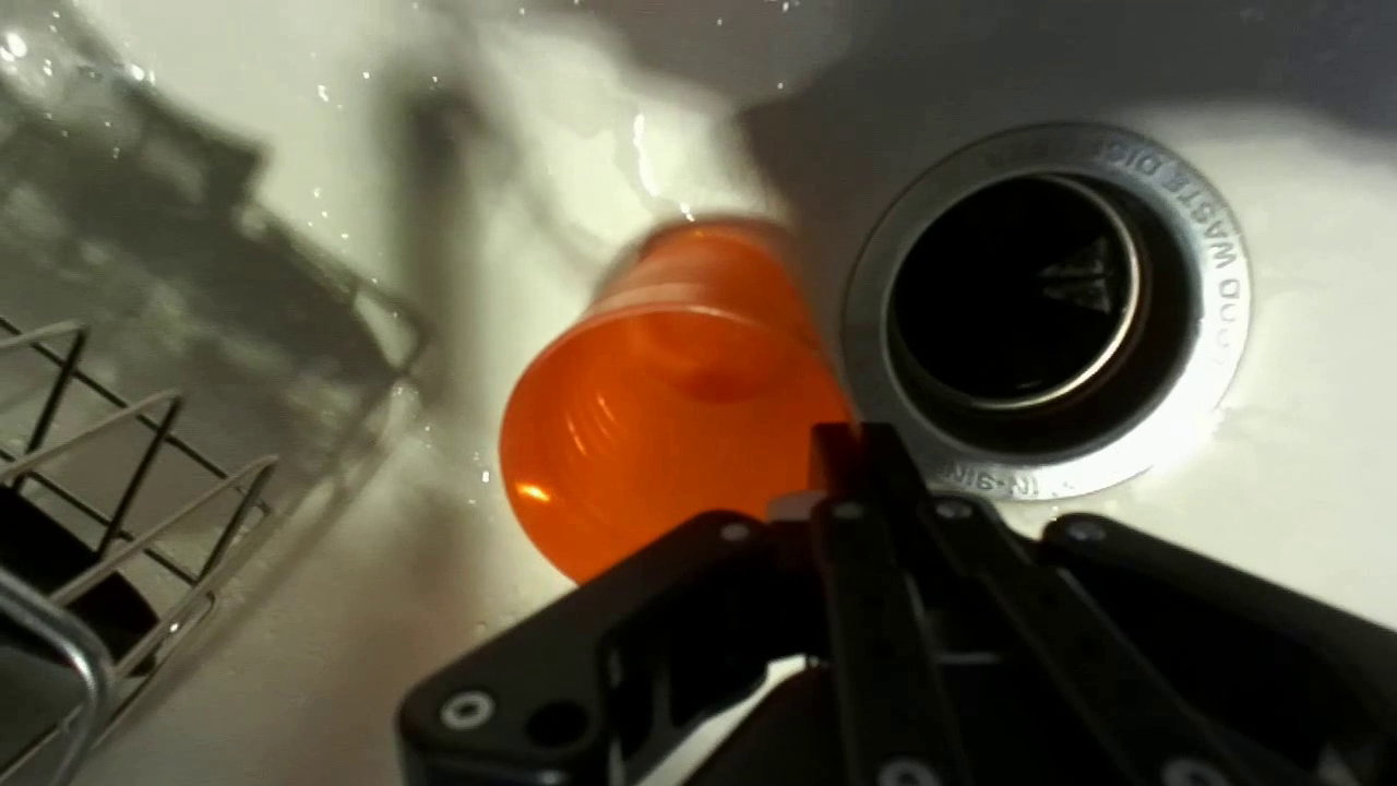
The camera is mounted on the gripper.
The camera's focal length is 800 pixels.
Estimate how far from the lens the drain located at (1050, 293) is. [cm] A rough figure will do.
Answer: 24 centimeters.
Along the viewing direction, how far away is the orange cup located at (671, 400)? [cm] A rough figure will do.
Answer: 24 centimeters.
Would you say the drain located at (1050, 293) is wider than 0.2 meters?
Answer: No.
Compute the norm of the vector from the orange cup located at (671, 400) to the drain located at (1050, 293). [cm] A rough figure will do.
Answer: 12 centimeters.
